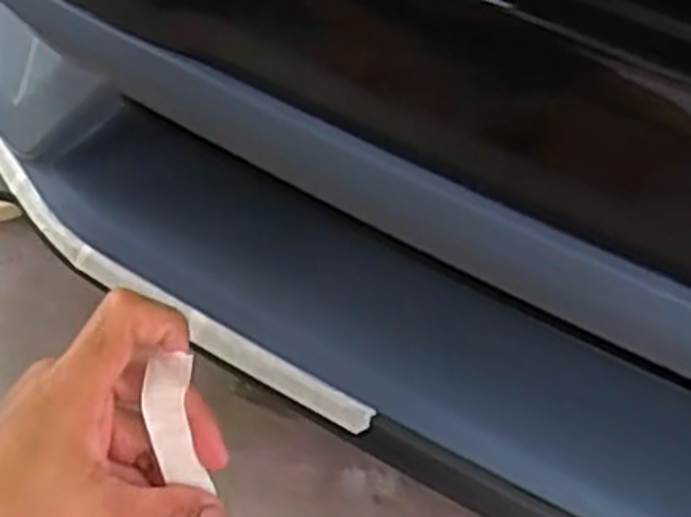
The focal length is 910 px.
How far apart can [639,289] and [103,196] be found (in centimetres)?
32.1

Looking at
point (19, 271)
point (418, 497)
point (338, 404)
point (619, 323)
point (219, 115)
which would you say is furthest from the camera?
point (19, 271)

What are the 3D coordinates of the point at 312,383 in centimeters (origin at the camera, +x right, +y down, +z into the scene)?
(-1.7, 6.3, 47.2)

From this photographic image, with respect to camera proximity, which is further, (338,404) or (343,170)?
(338,404)

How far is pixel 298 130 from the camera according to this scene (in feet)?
1.07

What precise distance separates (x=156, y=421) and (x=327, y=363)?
117 mm

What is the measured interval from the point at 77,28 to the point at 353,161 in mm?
132

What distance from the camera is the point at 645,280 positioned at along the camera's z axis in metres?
0.30

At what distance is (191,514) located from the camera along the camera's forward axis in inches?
15.14

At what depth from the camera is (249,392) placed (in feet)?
2.24

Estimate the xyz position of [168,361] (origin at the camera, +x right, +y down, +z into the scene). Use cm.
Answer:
(-7.1, 4.1, 36.6)

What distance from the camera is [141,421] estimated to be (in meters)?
0.39

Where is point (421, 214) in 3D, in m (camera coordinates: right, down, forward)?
(0.027, -0.016, 0.331)

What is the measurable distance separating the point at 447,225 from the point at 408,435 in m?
0.17

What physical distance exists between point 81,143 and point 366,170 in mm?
258

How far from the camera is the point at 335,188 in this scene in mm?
350

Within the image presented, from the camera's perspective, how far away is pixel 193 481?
15.69 inches

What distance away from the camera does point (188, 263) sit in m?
0.50

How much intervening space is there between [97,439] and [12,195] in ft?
0.81

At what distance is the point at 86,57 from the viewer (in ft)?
1.24

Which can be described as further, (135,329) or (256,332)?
(256,332)

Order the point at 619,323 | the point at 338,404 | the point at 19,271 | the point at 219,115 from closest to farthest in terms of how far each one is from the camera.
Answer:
the point at 619,323
the point at 219,115
the point at 338,404
the point at 19,271
